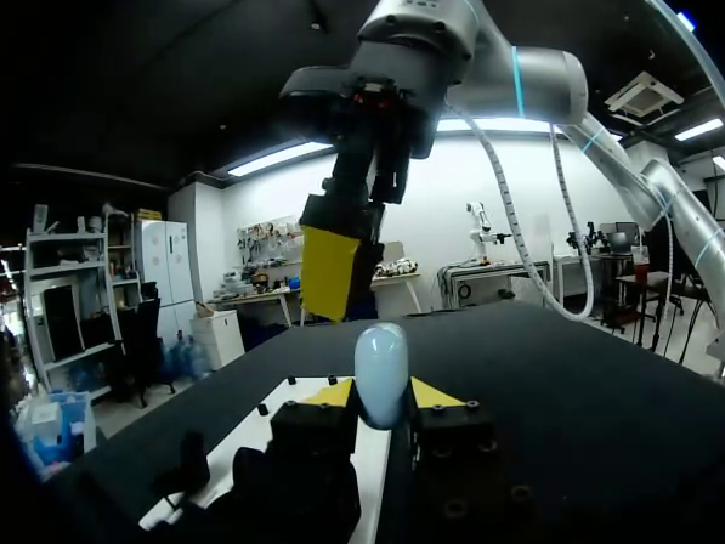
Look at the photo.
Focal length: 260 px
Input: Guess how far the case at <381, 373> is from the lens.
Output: About 0.102m from the camera.
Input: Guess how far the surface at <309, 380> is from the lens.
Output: About 0.324m from the camera.
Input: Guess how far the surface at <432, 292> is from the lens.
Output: About 2.932m from the camera.
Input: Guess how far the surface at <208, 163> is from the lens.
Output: About 3.188m from the camera.
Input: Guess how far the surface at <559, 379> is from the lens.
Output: About 0.206m from the camera.
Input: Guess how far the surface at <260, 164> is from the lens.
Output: About 3.036m from the camera.
